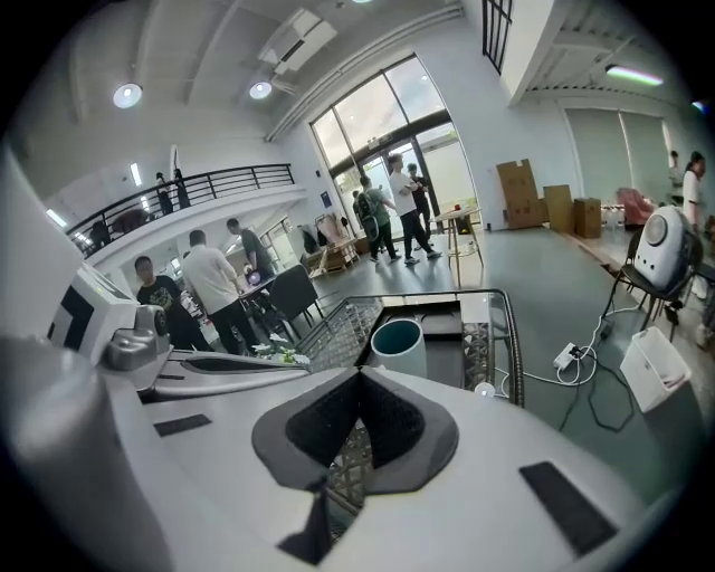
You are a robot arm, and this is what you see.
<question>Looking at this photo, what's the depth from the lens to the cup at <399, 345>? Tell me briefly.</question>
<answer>I'd say 0.28 metres.</answer>
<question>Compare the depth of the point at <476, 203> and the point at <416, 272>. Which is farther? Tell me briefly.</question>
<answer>The point at <476, 203> is farther.</answer>
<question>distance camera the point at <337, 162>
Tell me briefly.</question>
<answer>About 4.06 metres.</answer>
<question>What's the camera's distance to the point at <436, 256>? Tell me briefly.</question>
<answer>It's roughly 2.60 metres from the lens.</answer>
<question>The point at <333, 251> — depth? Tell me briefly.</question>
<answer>It's roughly 3.82 metres from the lens.</answer>
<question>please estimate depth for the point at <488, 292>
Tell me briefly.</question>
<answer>Somewhere near 0.42 metres.</answer>
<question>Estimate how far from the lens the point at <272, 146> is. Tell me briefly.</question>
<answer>Approximately 3.98 metres.</answer>
